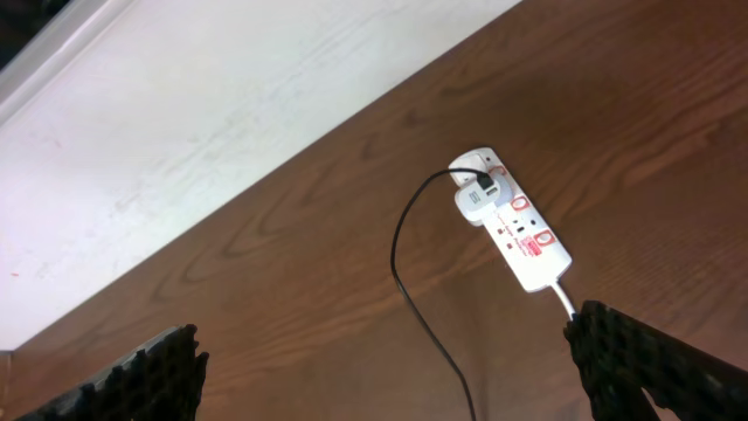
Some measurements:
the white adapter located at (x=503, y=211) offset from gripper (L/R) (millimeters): 169 to the right
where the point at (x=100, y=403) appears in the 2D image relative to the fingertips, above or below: below
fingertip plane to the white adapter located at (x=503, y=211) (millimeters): 376
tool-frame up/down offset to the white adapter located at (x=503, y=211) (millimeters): 136 down
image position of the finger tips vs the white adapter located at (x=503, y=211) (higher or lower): lower
